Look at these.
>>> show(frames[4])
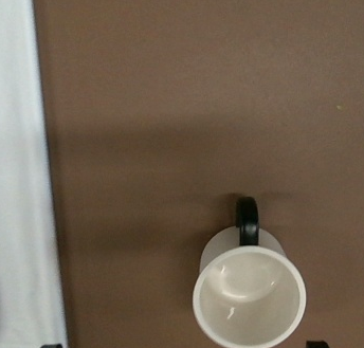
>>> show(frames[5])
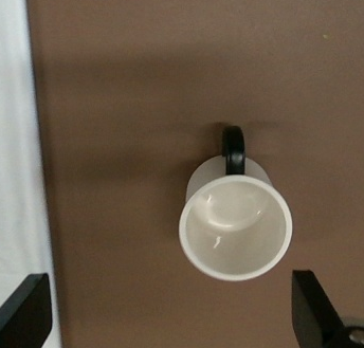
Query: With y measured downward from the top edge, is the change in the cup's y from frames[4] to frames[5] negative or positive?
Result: negative
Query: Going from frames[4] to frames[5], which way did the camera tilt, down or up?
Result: down
